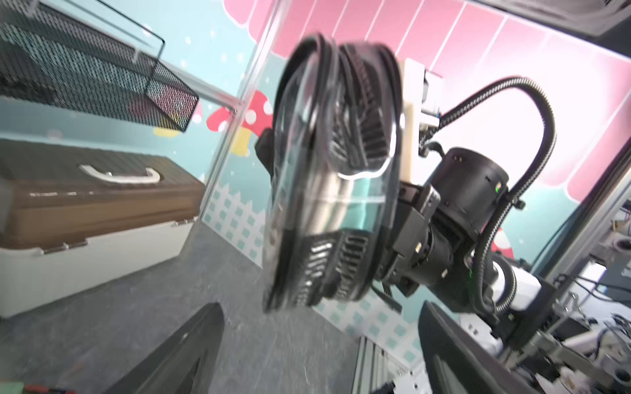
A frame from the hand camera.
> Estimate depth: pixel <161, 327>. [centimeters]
44.4 centimeters
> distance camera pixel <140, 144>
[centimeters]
57.8 centimeters
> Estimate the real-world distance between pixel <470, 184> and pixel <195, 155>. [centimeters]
79.0 centimeters
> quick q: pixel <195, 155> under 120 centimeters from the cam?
yes
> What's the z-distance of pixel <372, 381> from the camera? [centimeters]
57.5 centimeters
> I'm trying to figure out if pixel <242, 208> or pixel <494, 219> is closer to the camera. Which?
pixel <494, 219>
